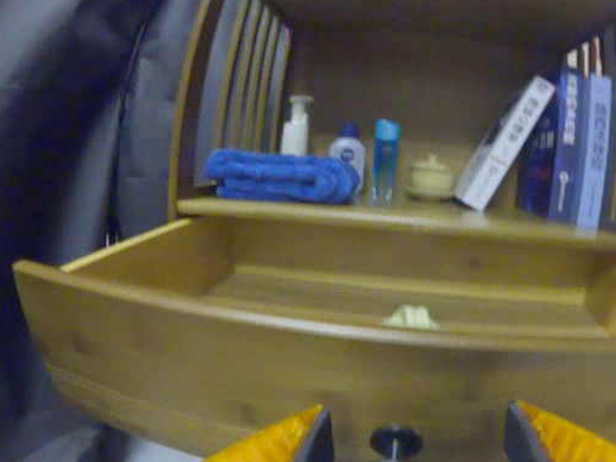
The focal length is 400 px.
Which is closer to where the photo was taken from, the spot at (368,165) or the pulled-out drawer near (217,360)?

The pulled-out drawer near (217,360) is closer to the camera.

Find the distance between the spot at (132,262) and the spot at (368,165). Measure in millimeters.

Approximately 501 mm.

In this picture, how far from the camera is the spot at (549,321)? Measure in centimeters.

Estimated at 38.1 cm.

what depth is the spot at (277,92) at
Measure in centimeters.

71.7 cm.

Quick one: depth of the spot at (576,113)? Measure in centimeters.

45.2 cm or so.

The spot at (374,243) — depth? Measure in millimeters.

Maybe 498 mm.

